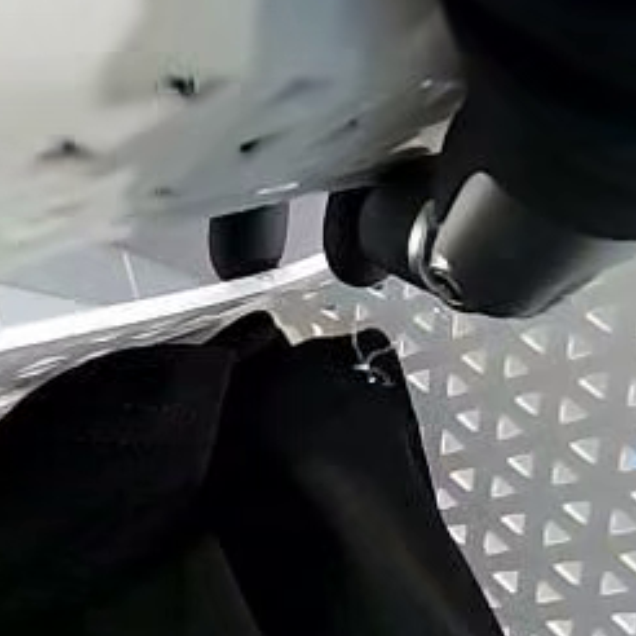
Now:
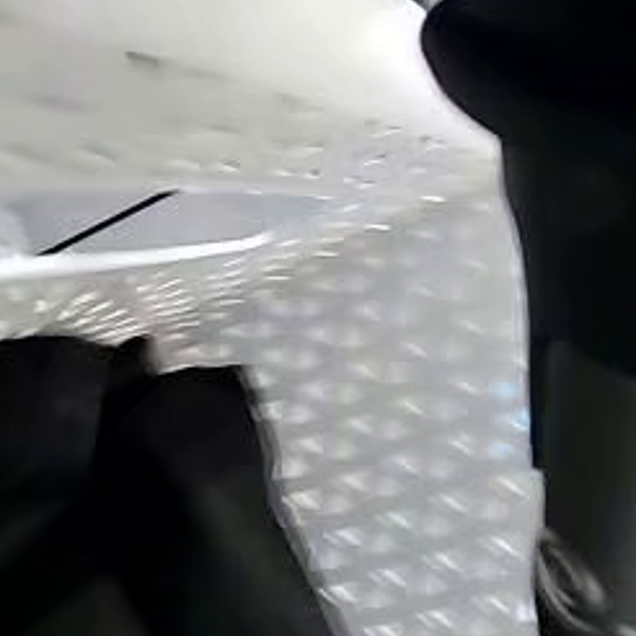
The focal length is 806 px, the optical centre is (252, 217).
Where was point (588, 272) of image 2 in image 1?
on the gripper
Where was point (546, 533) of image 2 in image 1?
on the gripper
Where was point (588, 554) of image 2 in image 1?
on the gripper
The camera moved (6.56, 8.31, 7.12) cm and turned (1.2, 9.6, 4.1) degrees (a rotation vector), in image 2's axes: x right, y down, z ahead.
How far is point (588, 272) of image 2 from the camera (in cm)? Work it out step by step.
Match in image 1: it moves with the camera, so can't triangulate
Depth by eye ≈ 6.7 cm
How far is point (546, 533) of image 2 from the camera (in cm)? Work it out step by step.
Match in image 1: it moves with the camera, so can't triangulate
Depth by eye ≈ 9.3 cm
